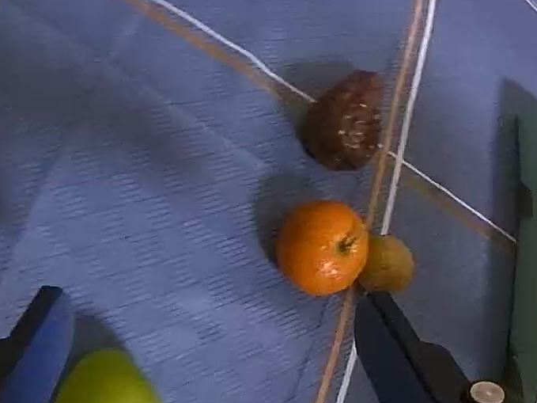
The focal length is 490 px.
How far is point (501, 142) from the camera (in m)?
0.264
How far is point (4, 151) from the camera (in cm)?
16.4
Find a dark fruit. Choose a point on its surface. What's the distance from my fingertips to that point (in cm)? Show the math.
Where the fingertips would meet: at (208, 289), depth ≈ 13.1 cm
Dark fruit: at (340, 133), depth ≈ 18.9 cm
Ahead = object depth − fingertip depth = 18.9 − 13.1 = 5.8 cm
Right of the fingertips ≈ 5.3 cm
Down from the fingertips ≈ -4.6 cm
Total distance = √(ahead² + right² + down²) = √(5.8² + 5.3² + (-4.6)²) = 9.1 cm
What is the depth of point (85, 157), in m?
0.174
